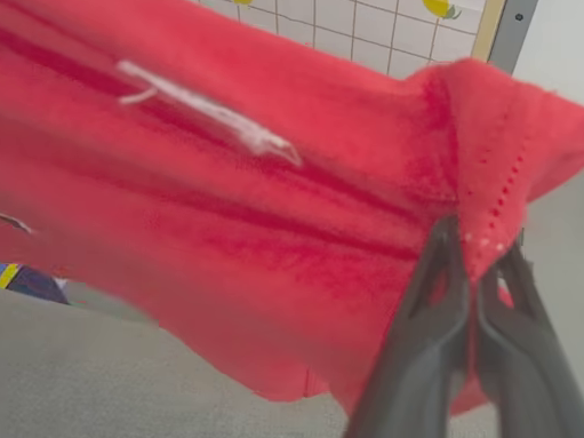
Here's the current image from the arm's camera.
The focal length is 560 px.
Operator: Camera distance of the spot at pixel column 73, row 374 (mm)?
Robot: 447 mm, roughly.
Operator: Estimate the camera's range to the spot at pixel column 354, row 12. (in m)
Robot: The depth is 0.677 m.
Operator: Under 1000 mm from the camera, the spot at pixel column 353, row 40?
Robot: Yes
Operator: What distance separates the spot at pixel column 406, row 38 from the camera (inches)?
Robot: I'd say 26.8 in.
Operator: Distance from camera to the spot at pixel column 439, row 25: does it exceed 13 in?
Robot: Yes
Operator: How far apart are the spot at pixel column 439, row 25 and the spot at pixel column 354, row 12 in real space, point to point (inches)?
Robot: It comes to 4.1 in.
